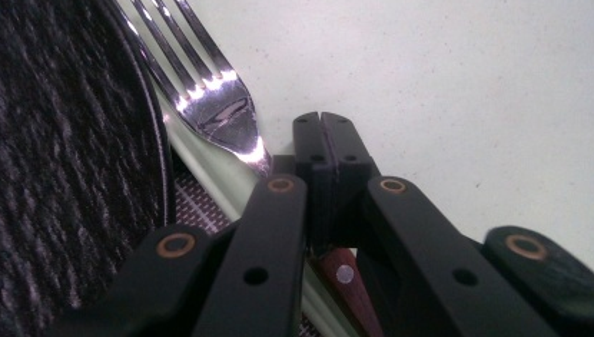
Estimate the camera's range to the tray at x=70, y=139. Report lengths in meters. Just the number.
0.086
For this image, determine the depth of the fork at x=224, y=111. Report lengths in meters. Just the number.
0.103
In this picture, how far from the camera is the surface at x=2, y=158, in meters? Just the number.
0.085
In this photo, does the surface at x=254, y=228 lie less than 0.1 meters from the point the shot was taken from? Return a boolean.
True
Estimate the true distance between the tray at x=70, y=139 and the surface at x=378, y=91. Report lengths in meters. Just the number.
0.098
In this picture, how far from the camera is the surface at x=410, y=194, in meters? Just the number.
0.076
